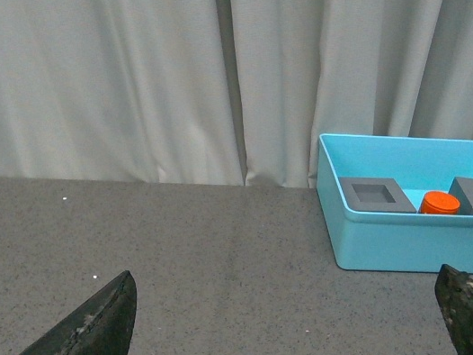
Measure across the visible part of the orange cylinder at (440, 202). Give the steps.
True span: about 4.9 cm
Endpoints: (422, 202), (459, 202)
Span in the image = 459 - 422 = 37 px
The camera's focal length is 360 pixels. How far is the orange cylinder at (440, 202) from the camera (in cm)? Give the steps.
Distance from the camera = focal length * true span / span in the image = 360 * 4.9 / 37 = 47.7 cm
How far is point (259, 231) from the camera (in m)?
0.56
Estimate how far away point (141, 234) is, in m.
0.55
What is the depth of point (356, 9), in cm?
49.6
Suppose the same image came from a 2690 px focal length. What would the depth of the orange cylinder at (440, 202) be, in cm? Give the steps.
Distance from the camera = focal length * true span / span in the image = 2690 * 4.9 / 37 = 356.2 cm
